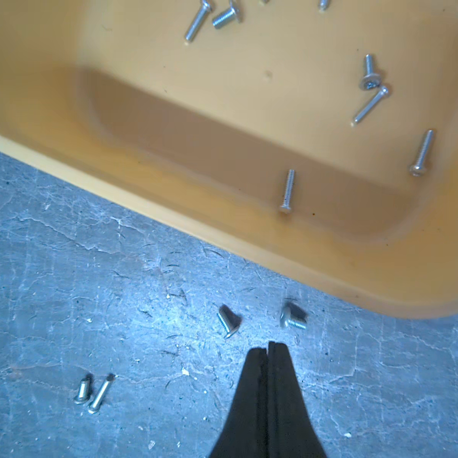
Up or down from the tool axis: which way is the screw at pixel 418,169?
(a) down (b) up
(b) up

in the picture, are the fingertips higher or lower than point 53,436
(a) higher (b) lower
(a) higher

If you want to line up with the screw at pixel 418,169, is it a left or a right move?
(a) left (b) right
(b) right

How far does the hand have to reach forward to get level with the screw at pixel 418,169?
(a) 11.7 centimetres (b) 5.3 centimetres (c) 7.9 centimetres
(c) 7.9 centimetres

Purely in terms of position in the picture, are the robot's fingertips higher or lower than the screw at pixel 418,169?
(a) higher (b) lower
(b) lower

